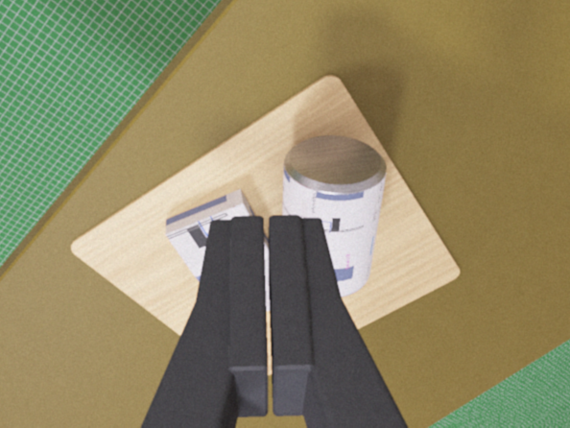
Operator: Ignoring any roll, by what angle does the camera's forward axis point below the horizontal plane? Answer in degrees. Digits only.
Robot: 51
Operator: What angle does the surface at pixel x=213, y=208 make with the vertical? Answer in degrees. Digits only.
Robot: 0
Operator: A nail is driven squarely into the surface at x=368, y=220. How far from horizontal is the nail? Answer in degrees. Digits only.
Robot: 58
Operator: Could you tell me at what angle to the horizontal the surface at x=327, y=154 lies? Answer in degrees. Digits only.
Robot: 90
